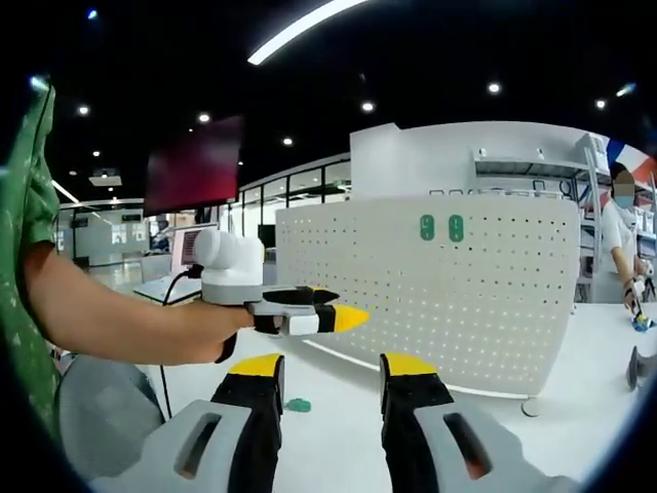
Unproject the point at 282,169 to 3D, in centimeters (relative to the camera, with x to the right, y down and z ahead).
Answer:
(-116.5, -200.5, 481.2)

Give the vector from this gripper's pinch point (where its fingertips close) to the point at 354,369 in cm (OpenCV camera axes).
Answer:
(4.1, 20.8, 32.0)

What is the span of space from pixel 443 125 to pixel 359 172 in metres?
1.387

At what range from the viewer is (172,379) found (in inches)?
12.86

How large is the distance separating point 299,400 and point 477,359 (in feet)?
1.112

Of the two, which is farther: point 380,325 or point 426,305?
point 380,325

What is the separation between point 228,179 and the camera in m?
0.672

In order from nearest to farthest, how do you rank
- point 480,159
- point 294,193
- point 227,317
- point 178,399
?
point 227,317, point 178,399, point 480,159, point 294,193

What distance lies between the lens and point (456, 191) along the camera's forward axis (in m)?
2.278

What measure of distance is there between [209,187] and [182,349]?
0.696 meters

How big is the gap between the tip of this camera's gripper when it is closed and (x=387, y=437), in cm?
7.2

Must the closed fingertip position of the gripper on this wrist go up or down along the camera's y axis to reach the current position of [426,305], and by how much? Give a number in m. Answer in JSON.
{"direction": "down", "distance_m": 0.039}

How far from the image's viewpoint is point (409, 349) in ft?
1.280

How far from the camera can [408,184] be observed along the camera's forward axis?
2638 mm

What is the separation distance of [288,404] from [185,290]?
1.969 ft

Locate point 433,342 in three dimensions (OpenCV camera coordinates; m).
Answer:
(0.194, 0.168, 0.357)

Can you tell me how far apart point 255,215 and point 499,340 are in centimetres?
583.6

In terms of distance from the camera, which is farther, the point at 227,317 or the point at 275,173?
the point at 275,173

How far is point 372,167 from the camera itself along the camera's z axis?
2.771 meters

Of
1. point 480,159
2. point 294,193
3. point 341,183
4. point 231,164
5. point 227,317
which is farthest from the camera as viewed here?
point 294,193

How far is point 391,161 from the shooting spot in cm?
260.8

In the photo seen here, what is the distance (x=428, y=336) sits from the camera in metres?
0.364

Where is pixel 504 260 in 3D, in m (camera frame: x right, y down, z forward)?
(0.280, 0.010, 0.270)

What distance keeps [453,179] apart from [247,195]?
520.1cm

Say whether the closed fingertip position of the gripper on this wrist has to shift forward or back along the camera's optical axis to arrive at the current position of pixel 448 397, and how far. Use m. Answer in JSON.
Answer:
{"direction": "back", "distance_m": 0.069}

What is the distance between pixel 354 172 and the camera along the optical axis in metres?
2.923

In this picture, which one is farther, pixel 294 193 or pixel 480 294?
pixel 294 193
